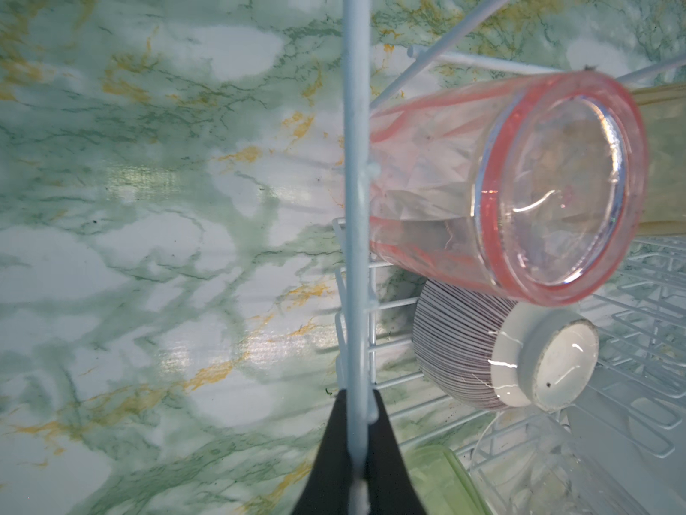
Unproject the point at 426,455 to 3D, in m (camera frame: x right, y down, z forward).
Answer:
(0.070, 0.152, 0.244)

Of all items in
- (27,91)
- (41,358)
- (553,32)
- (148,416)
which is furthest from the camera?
(553,32)

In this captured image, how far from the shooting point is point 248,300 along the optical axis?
0.172 metres

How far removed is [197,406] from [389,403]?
0.133 metres

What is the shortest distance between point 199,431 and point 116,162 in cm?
14.6

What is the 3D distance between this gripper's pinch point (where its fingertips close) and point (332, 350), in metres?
0.104

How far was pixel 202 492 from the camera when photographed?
0.635ft

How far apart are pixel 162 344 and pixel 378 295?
129mm

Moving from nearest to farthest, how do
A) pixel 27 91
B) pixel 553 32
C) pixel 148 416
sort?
pixel 27 91 → pixel 148 416 → pixel 553 32

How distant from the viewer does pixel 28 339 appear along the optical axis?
144 mm

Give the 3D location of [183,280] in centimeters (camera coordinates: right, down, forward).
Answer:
(-8.4, 1.1, 15.8)

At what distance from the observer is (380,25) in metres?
0.156

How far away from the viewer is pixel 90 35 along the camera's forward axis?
0.399 feet

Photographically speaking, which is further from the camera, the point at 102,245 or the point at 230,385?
the point at 230,385

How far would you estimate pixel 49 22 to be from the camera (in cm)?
11.7

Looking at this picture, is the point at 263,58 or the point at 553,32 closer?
the point at 263,58

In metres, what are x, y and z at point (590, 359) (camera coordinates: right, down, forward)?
(0.136, 0.052, 0.156)

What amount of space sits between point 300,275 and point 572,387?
0.165 meters

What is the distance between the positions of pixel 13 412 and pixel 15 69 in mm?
143

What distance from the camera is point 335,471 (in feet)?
0.215

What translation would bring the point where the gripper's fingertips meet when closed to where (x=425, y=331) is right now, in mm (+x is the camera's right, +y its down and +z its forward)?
(46, -4, 75)

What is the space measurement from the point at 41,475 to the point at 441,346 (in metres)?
0.215

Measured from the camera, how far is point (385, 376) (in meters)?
0.221

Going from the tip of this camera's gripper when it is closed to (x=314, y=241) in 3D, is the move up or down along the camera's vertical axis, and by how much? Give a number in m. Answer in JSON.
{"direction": "up", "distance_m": 0.055}

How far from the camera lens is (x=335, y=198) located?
0.174 metres

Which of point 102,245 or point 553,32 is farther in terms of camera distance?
point 553,32

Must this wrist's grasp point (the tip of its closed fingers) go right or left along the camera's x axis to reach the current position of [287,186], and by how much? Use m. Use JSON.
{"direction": "left", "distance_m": 0.035}
